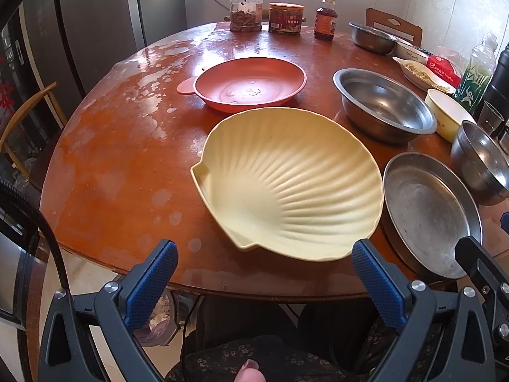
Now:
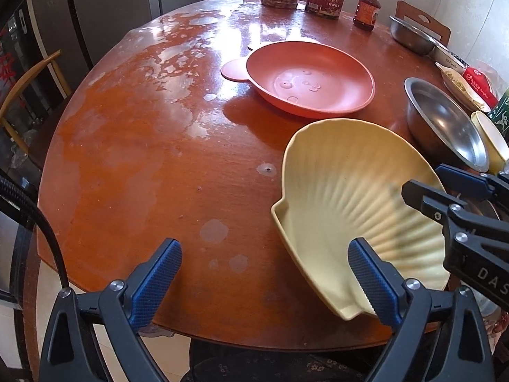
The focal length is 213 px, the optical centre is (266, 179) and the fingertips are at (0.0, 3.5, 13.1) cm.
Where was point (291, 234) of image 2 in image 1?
[208, 192]
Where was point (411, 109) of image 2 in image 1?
[340, 94]
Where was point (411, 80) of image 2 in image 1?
[343, 71]
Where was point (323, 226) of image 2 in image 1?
[241, 187]
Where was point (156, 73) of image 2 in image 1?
[134, 97]
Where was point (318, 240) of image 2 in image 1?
[236, 198]
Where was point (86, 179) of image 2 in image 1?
[78, 173]
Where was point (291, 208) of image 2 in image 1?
[211, 173]
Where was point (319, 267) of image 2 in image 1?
[233, 217]
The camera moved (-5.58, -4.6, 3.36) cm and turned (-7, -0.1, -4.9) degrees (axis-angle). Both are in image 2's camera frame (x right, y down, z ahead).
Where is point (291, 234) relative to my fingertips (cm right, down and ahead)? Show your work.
In image 1: (208, 192)
Lens distortion: small
Without the rotation = (208, 192) rotated by (7, 0.1, 4.9) degrees = (209, 161)
Parallax in x = 209 - 291 = -82 px
Pixels from centre = 209 - 266 = -57 px
Depth = (focal length · move right - pixels from centre · move ahead) / parallax = (213 · (-5.58) - (-57) · 3.36) / (-82) = (-1188.54 - (-191.52)) / (-82) = -997.02 / (-82) = 12.2 cm
Right of the camera = (x - centre x) · depth / focal length = (291 - 266) · 12.2 / 213 = 1.4 cm
Down from the camera = (y - centre y) · depth / focal length = (234 - 179) · 12.2 / 213 = 3.2 cm
From the fingertips = (right, down, depth) - fingertips = (1.4, 3.2, 12.2) - (0.0, 3.5, 13.1) = (1.4, -0.3, -0.9) cm
Between the fingers? yes
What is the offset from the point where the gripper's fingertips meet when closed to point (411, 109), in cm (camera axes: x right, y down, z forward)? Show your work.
In image 1: (340, 94)
Lens distortion: too large to triangulate
Depth ≈ 18.4 cm
Right of the camera ≈ 15.8 cm
Down from the camera ≈ -7.7 cm
From the fingertips = (right, down, depth) - fingertips = (15.8, -7.7, 18.4) - (0.0, 3.5, 13.1) = (15.8, -11.2, 5.3) cm
Between the fingers? no
